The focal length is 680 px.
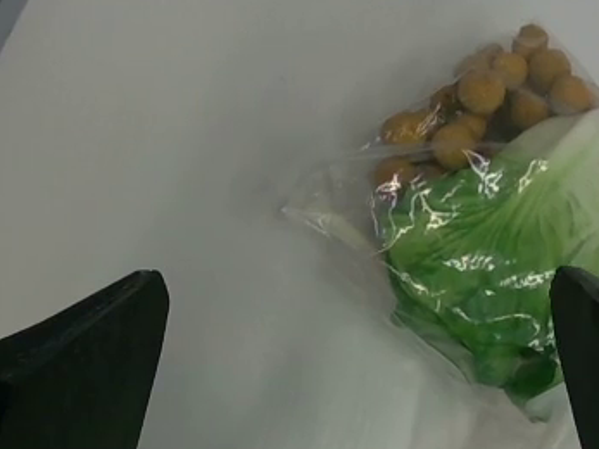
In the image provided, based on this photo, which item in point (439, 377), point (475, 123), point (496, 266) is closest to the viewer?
point (496, 266)

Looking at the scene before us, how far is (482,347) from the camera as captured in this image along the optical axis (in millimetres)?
342

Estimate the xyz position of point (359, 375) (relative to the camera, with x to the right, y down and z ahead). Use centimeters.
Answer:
(3.8, 9.3, 42.1)

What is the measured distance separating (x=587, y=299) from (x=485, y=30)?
405 mm

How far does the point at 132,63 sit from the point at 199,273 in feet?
0.476

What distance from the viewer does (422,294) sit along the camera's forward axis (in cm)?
35.4

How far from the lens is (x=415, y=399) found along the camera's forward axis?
1.384ft

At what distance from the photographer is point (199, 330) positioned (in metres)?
0.414

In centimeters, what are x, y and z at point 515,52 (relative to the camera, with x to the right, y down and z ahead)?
(13.7, -10.9, 41.4)

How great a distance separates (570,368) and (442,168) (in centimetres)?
25.8

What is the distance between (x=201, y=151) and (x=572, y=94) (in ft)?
0.763

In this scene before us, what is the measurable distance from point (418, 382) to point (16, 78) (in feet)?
1.039

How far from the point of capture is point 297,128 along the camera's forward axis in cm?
45.0

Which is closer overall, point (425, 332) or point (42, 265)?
point (425, 332)

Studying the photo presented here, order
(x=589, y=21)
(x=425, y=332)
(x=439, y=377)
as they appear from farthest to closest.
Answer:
(x=589, y=21), (x=439, y=377), (x=425, y=332)

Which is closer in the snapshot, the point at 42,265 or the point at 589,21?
the point at 42,265

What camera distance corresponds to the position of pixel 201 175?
435 millimetres

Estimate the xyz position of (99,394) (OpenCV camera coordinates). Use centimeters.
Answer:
(-3.3, 2.8, 11.6)

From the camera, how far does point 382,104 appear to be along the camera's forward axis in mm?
462

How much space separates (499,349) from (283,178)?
7.02 inches

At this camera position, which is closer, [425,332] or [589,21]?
[425,332]

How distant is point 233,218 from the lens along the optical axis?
0.431m

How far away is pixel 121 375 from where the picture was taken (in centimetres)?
12.6
